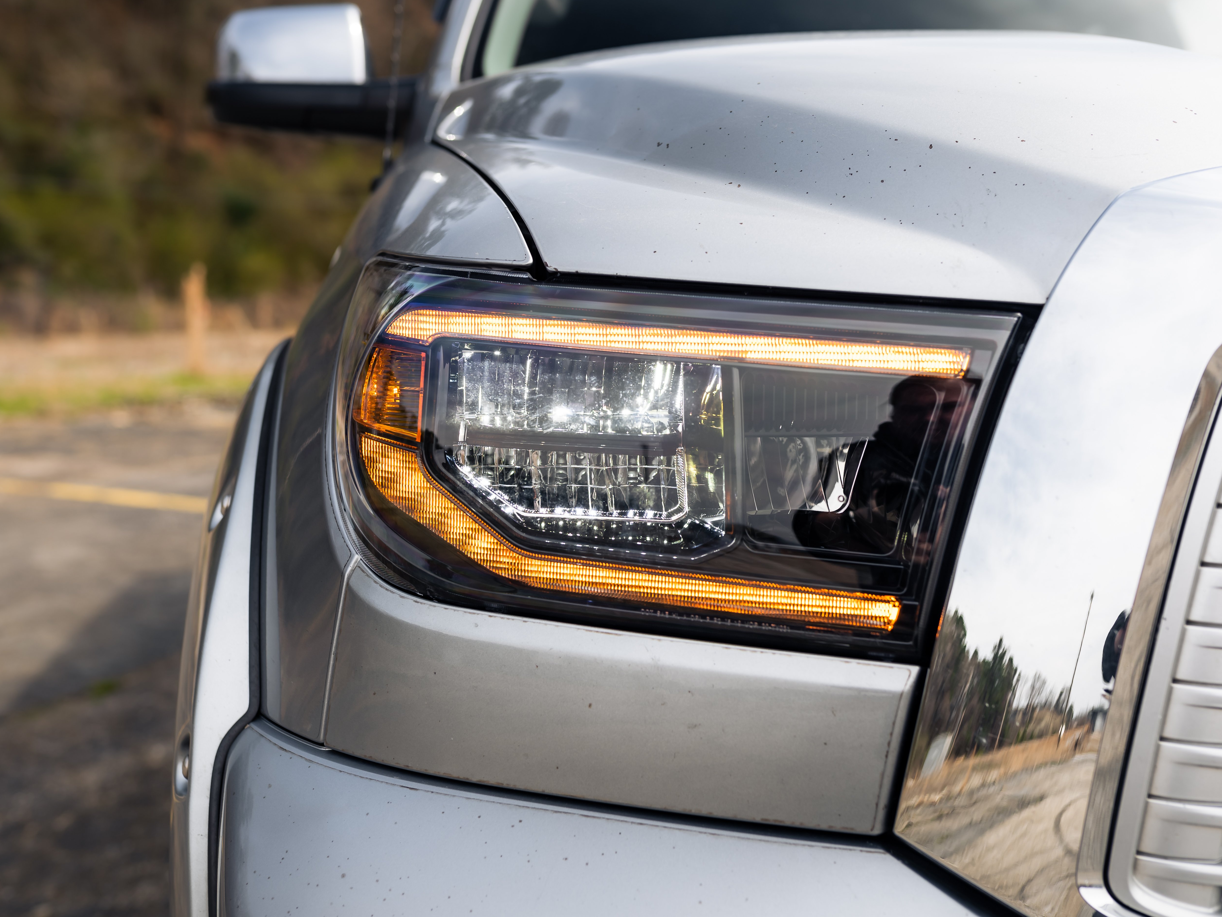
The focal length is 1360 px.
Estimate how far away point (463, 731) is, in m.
1.021
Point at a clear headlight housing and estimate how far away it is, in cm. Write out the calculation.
Position in the image: (657, 451)
Endpoints: (341, 427), (962, 474)
Size in pixels = √((962 - 341)² + (474 - 427)²) = 623 px
Real size ≈ 47.9 cm
Depth = focal length × real size / size in pixels = 1360 × 47.9 / 623 = 104.6 cm
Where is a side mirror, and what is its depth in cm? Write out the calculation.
Position in the image: (302, 74)
Endpoints: (216, 53), (412, 96)
Size in pixels = √((412 - 216)² + (96 - 53)²) = 201 px
Real size ≈ 28.5 cm
Depth = focal length × real size / size in pixels = 1360 × 28.5 / 201 = 192.8 cm
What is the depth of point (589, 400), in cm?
104.8
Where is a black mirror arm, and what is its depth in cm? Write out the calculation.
Position in the image: (313, 106)
Endpoints: (204, 99), (411, 108)
Size in pixels = √((411 - 204)² + (108 - 99)²) = 207 px
Real size ≈ 30.8 cm
Depth = focal length × real size / size in pixels = 1360 × 30.8 / 207 = 202.4 cm
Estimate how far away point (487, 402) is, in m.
1.055
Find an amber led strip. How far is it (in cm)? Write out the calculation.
Position in the image: (682, 344)
Endpoints: (392, 322), (968, 362)
Size in pixels = √((968 - 392)² + (362 - 322)²) = 577 px
Real size ≈ 44.3 cm
Depth = focal length × real size / size in pixels = 1360 × 44.3 / 577 = 104.4 cm
